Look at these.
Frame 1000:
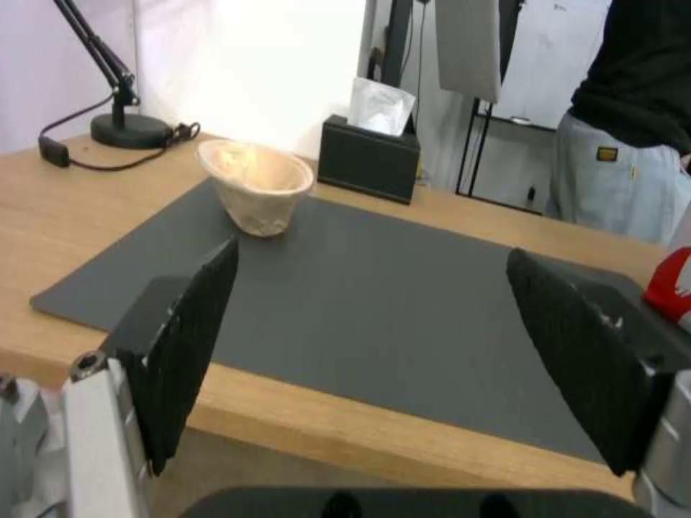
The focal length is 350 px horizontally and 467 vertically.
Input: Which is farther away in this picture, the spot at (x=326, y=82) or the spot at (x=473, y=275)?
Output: the spot at (x=326, y=82)
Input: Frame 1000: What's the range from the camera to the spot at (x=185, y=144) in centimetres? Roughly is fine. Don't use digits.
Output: seventy-nine centimetres
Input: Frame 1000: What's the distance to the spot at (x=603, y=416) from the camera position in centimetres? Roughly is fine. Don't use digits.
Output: nine centimetres
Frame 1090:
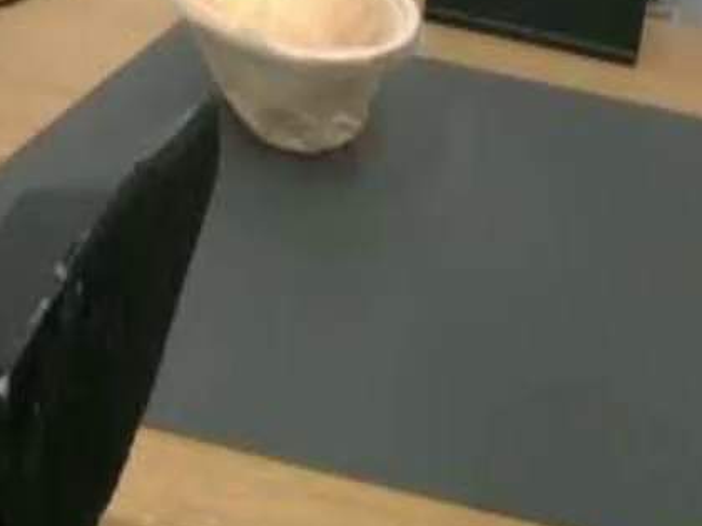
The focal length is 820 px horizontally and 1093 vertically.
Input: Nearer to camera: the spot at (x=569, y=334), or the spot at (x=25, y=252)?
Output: the spot at (x=25, y=252)
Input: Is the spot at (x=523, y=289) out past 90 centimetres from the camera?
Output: no
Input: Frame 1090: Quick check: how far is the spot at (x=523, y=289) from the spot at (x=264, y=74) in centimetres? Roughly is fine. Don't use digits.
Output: seventeen centimetres
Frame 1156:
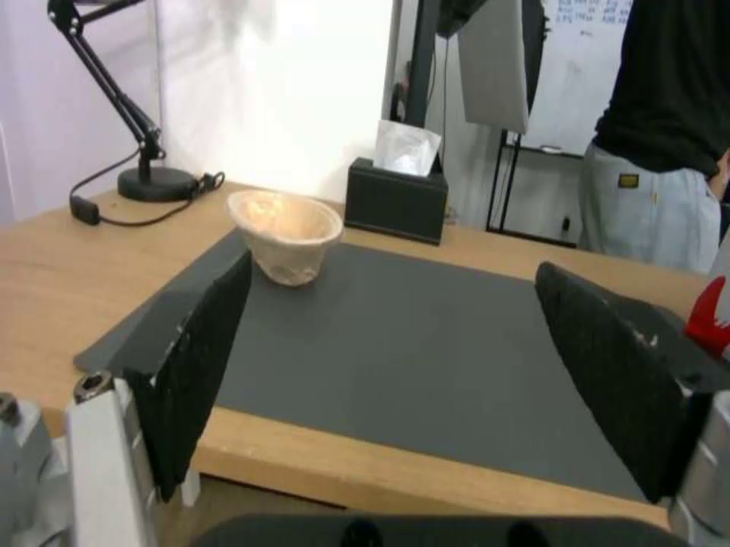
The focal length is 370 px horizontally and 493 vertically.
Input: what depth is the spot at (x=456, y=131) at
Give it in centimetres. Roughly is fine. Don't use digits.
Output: two hundred ninety-eight centimetres
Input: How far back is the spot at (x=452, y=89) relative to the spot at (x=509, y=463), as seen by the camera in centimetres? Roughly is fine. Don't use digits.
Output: two hundred sixty centimetres
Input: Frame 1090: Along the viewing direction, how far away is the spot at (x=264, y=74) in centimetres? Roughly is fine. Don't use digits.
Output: forty-six centimetres
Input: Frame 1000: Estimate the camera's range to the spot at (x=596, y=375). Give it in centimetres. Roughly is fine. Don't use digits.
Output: nine centimetres
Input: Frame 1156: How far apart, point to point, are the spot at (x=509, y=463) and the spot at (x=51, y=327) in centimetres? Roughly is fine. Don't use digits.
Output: forty-six centimetres
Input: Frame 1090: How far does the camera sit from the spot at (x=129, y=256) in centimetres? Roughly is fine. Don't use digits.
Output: eleven centimetres
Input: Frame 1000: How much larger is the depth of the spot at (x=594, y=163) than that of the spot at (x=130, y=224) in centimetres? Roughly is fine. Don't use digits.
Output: sixty-three centimetres
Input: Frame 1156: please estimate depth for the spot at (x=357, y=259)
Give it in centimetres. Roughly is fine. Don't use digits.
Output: sixty-two centimetres
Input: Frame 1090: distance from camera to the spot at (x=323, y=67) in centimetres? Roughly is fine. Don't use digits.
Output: forty-four centimetres
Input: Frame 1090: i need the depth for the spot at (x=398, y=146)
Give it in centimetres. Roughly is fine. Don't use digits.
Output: fifty-three centimetres
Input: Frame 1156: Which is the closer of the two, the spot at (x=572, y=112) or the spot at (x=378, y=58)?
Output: the spot at (x=378, y=58)
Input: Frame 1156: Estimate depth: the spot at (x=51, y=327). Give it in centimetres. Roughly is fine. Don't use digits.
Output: thirty-eight centimetres
